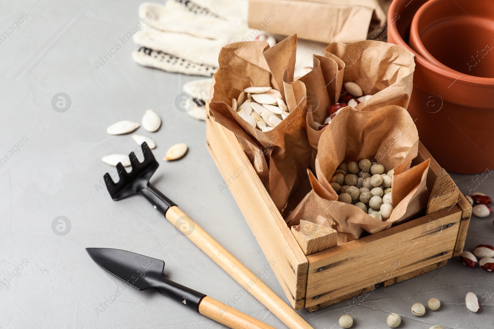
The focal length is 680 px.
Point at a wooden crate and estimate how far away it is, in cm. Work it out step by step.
Pixel: (348, 257)
Endpoints: (241, 211), (457, 255)
Span in the image = √((457 - 241)² + (255 - 211)²) = 220 px
True span ≈ 11.4 cm
Depth = focal length · true span / span in the image = 680 · 11.4 / 220 = 35.2 cm
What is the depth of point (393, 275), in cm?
36.2
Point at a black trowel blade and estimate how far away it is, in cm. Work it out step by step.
Pixel: (129, 266)
Endpoints: (86, 250), (162, 277)
Span in the image = √((162 - 86)² + (277 - 250)²) = 81 px
True span ≈ 4.5 cm
Depth = focal length · true span / span in the image = 680 · 4.5 / 81 = 37.8 cm
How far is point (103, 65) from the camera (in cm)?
51.0
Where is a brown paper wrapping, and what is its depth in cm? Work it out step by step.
Pixel: (287, 133)
Endpoints: (246, 43), (296, 203)
Span in the image = √((296 - 246)² + (203 - 43)²) = 168 px
True span ≈ 9.3 cm
Depth = focal length · true span / span in the image = 680 · 9.3 / 168 = 37.6 cm
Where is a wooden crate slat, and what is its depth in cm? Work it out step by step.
Pixel: (259, 212)
Endpoints: (209, 119), (303, 305)
Span in the image = √((303 - 209)² + (305 - 119)²) = 208 px
True span ≈ 11.3 cm
Depth = focal length · true span / span in the image = 680 · 11.3 / 208 = 36.9 cm
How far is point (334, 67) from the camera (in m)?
0.383
